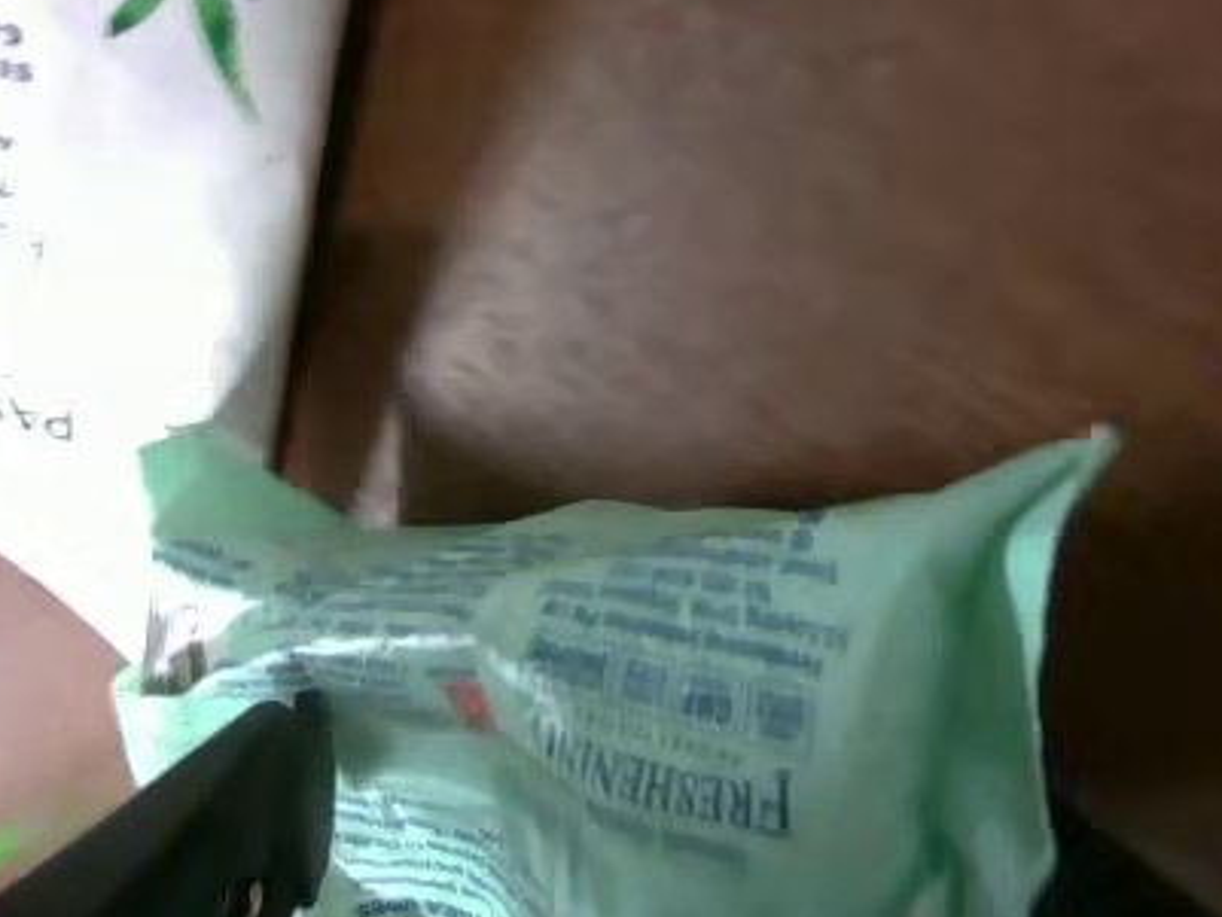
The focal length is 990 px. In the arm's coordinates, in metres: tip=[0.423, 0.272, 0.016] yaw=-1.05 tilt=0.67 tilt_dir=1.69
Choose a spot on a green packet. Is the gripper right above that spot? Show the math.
Green packet: pixel (635, 708)
Going straight down, the gripper lands at: (592, 761)
Error right in the picture ≈ 0.011 m
Error up in the picture ≈ 0.012 m
Picture right, in the arm's axes = (cos(yaw), sin(yaw)) = (cos(-1.05), sin(-1.05)) = (0.498, -0.867)
Picture up, in the arm's axes = (-sin(yaw), cos(yaw)) = (0.867, 0.498)
Move = error right × picture right + error up × picture up = 0.011 × (0.498, -0.867) + 0.012 × (0.867, 0.498) = (0.016, -0.004) m
Target = tip + move = (0.423, 0.272) + (0.016, -0.004) = (0.439, 0.268) m
Length of the move = √(0.016² + (-0.004)²) = 0.016 m
Lined up (within 0.02 m)? 0.016 < 0.02, so yes
